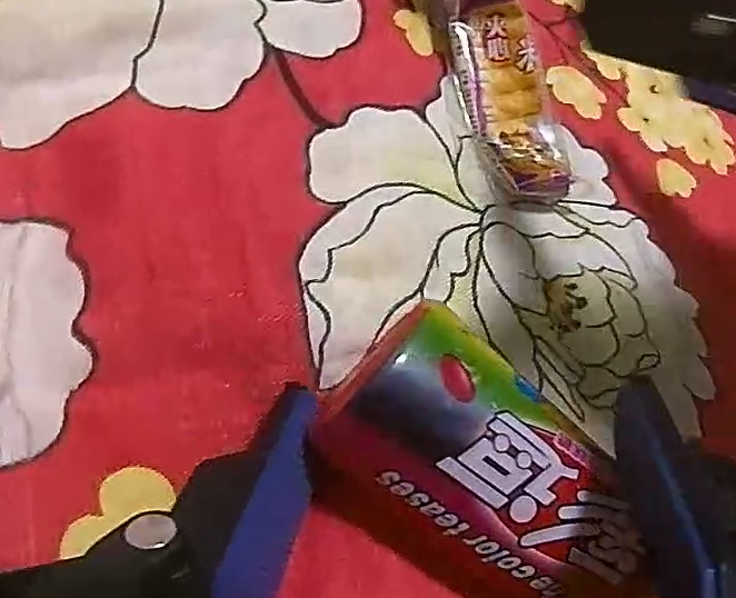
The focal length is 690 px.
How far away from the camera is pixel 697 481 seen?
8.6 cm

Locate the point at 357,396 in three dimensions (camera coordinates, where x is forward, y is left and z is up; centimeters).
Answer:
(10.3, 0.2, -1.5)

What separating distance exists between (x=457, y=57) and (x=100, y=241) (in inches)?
4.13

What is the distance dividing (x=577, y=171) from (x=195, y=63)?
0.347ft

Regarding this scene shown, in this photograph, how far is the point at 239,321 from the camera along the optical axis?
120 millimetres

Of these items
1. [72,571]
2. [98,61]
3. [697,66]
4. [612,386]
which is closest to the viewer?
[72,571]

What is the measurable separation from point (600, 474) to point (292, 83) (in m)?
0.104

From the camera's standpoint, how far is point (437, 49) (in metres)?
0.174

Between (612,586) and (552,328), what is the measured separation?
0.210 feet

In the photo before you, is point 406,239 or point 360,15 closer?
point 406,239

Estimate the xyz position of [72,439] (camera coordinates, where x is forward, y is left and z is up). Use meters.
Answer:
(0.100, 0.047, -0.023)

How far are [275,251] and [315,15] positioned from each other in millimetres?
68

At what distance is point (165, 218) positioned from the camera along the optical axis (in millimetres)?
122

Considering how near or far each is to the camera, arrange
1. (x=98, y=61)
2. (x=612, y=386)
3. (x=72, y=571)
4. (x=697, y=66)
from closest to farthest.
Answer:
(x=72, y=571) → (x=697, y=66) → (x=98, y=61) → (x=612, y=386)

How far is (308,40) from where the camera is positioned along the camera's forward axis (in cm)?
15.5

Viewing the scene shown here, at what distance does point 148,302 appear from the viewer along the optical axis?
114 millimetres

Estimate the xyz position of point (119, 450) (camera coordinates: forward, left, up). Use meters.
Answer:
(0.102, 0.040, -0.024)

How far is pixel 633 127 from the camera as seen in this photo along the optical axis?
20.2cm

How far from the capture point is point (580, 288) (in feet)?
0.524

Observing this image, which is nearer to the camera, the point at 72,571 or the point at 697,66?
the point at 72,571

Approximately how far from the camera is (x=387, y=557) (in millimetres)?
112

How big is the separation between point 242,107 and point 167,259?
40 mm
